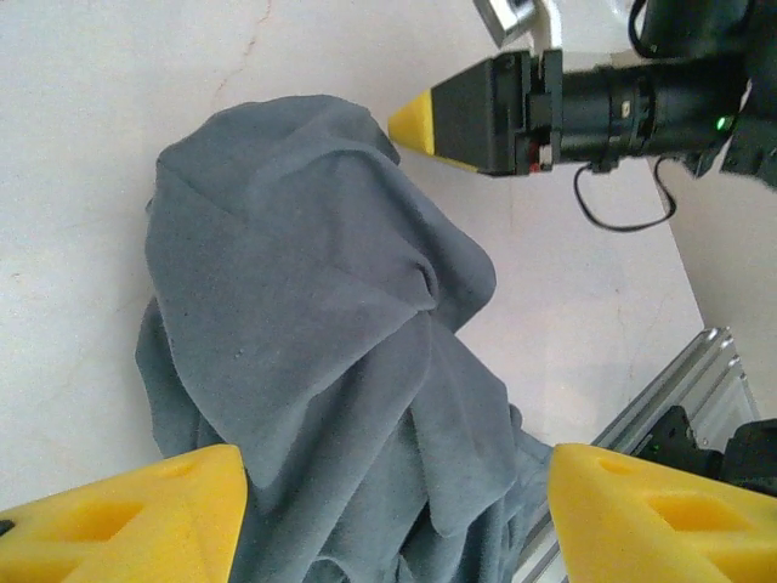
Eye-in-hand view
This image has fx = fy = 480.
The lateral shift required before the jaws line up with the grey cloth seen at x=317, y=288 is 3 cm left.
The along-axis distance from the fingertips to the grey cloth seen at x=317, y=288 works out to 11 cm.
